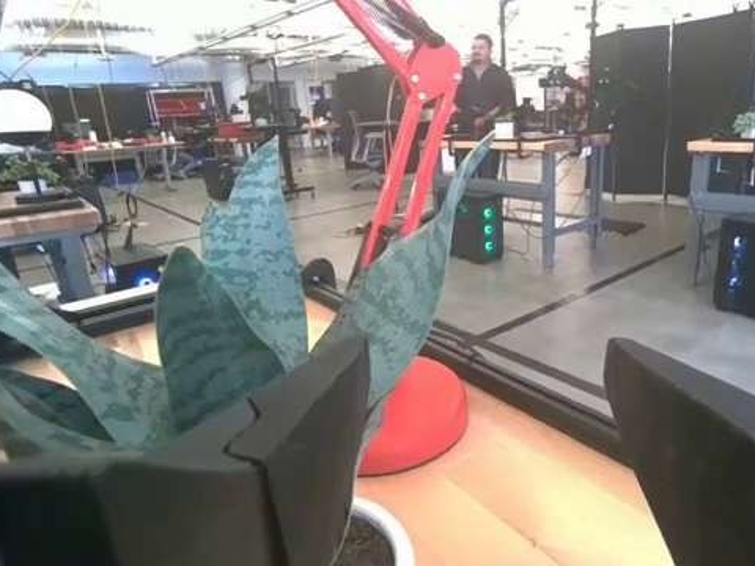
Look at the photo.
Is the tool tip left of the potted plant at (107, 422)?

no

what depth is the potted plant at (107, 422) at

about 150 mm

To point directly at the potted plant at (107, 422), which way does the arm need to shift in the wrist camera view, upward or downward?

down

